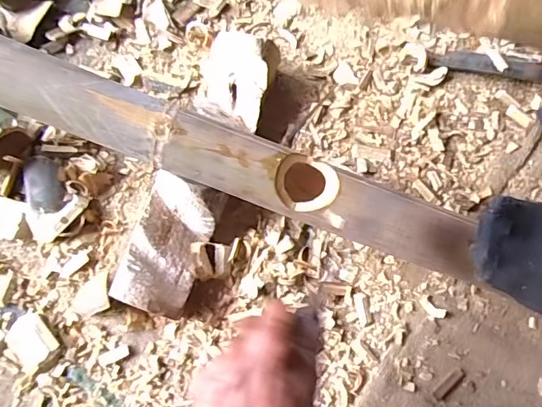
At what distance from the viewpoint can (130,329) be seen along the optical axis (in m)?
0.460

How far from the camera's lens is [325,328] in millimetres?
465

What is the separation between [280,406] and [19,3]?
0.515 meters

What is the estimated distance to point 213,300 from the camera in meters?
0.475

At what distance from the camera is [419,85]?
1.715 feet

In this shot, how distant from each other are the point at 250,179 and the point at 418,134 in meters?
0.207

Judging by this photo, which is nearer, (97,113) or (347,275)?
(97,113)

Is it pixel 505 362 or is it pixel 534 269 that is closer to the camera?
pixel 534 269

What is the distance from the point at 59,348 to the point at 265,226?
0.755 feet

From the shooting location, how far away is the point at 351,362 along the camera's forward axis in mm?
459

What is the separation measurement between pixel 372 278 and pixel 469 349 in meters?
0.114

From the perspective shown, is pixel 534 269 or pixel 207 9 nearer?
pixel 534 269

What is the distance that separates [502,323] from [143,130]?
38.9 centimetres

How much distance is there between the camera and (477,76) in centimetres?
52.3

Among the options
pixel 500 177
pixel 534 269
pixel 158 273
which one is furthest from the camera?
pixel 500 177

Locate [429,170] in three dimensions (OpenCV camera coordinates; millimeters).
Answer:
(169, -35, 502)

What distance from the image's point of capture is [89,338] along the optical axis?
0.461 meters

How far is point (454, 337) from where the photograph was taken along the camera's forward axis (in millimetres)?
463

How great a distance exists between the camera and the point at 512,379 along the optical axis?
45.5 cm

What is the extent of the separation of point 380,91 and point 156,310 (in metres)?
0.332

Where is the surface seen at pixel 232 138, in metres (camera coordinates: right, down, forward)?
(-0.034, -0.058, 0.418)

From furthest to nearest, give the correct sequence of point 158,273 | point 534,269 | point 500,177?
point 500,177, point 158,273, point 534,269

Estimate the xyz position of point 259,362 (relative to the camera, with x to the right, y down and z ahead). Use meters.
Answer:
(-0.008, 0.104, 0.308)
